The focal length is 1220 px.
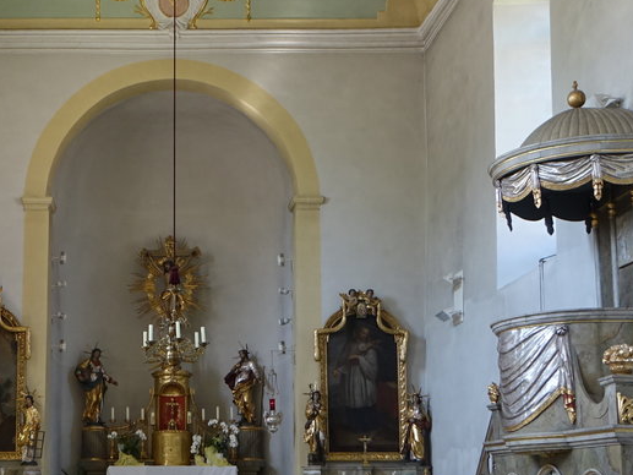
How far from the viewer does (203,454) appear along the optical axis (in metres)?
15.9

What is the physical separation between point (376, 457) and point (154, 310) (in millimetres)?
4339

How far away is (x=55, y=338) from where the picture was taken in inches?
627

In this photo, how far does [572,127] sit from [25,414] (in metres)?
8.14

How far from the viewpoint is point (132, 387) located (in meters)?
17.3

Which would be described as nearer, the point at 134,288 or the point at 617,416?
the point at 617,416

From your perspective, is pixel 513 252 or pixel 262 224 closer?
pixel 513 252

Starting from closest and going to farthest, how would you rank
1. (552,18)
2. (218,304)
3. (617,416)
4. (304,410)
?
(617,416)
(552,18)
(304,410)
(218,304)

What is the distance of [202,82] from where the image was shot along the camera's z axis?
15.8m

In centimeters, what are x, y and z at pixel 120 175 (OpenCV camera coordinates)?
(-289, -91, 1792)

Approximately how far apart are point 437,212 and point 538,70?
9.22 feet

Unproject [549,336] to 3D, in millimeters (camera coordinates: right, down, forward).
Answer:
(1539, 663, 8295)

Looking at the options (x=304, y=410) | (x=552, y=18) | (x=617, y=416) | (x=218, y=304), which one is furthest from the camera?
(x=218, y=304)

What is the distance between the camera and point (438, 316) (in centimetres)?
1476

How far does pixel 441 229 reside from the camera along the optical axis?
14946 millimetres

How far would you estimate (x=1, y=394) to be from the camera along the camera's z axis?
14.5 metres

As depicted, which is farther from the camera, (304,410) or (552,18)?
(304,410)

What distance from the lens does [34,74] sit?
15527 millimetres

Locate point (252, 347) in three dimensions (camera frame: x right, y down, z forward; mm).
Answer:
(-917, 1577, 17506)

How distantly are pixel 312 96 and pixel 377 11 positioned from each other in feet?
4.45

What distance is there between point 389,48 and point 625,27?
22.2 ft

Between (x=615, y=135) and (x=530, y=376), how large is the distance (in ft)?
5.87

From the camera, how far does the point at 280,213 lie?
17.7 m
